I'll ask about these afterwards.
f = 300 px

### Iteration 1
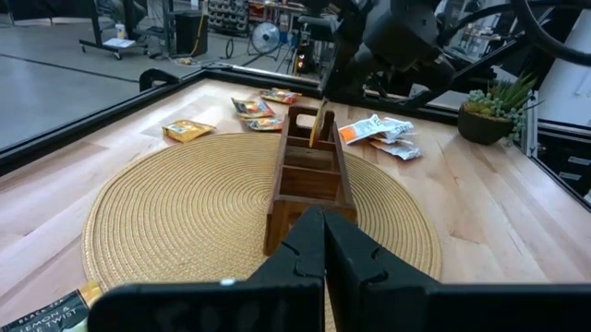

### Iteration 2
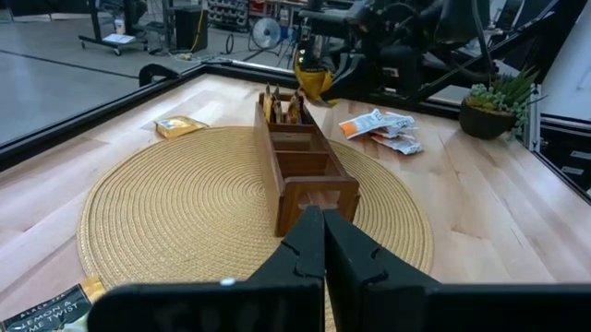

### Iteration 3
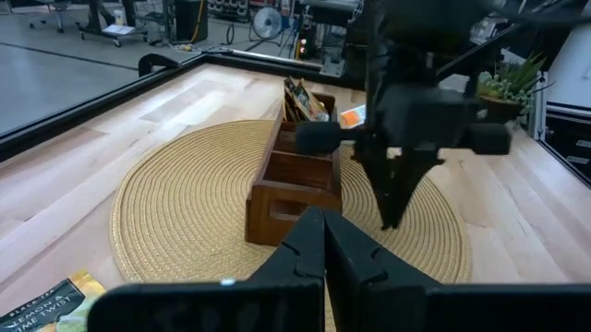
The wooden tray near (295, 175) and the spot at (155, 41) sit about 3675 mm from each other.
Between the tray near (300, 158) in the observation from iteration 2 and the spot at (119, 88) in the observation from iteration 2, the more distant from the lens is the spot at (119, 88) in the observation from iteration 2.
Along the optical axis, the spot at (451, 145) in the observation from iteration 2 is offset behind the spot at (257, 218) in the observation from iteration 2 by 249 mm.
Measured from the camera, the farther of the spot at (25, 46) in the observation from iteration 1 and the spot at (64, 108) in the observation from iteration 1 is the spot at (25, 46) in the observation from iteration 1.
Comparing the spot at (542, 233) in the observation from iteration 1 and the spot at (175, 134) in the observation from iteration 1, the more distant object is the spot at (175, 134) in the observation from iteration 1.
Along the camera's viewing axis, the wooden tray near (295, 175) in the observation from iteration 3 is 295 mm out.
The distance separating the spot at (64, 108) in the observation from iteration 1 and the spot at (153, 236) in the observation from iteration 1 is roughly 2679 mm.
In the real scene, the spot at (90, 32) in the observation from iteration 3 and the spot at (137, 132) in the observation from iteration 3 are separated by 3756 mm, point to point.
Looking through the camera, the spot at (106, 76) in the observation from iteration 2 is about 2994 mm away.
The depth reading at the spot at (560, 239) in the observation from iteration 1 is 363 mm.
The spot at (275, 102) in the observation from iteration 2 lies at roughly 420 mm from the camera.
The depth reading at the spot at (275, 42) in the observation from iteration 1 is 3353 mm.
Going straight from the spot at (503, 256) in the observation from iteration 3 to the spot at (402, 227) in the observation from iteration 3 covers 99 mm.
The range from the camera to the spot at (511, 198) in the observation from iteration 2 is 418 mm.
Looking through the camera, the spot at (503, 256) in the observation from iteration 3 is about 289 mm away.
